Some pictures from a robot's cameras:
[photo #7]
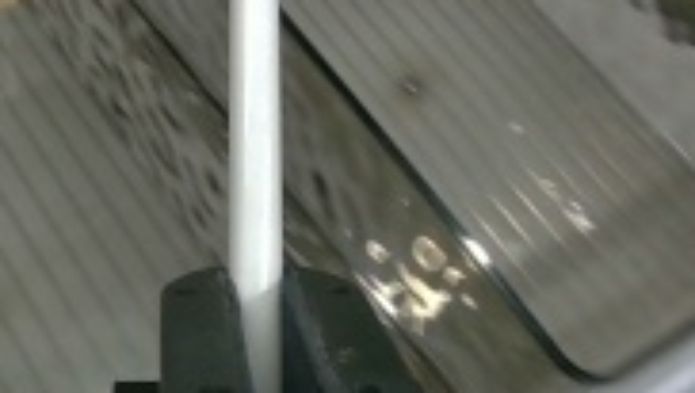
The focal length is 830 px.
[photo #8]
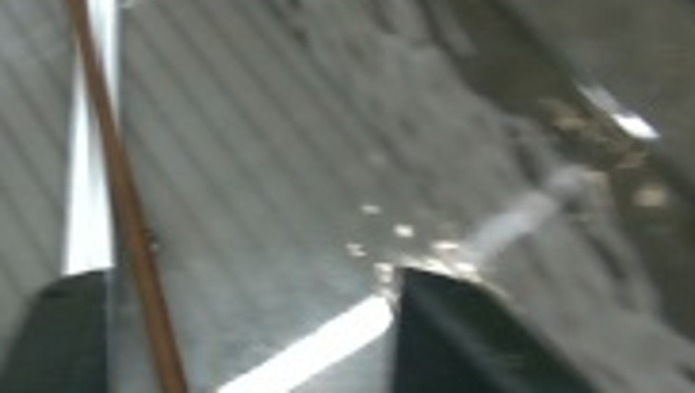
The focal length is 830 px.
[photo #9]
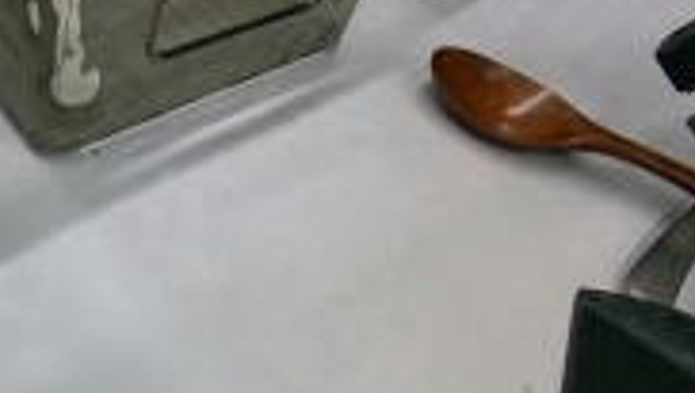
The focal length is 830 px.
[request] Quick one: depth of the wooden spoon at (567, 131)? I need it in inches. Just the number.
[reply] 13.9
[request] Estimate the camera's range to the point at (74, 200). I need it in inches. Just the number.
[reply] 10.1
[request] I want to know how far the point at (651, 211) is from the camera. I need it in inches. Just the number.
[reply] 14.4
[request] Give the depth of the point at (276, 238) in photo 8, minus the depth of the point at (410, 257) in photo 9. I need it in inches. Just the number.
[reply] -2.7
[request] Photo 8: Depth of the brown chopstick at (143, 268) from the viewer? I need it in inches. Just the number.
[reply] 8.5
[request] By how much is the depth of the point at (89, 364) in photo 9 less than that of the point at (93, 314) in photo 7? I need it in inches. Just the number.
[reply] 1.4
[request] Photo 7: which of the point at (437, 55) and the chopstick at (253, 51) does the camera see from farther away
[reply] point at (437, 55)
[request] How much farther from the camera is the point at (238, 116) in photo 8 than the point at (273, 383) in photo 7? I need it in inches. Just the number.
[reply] 5.9
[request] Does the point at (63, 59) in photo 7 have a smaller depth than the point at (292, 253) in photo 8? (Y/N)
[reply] N
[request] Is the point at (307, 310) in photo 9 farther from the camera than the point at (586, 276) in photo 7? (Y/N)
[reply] N
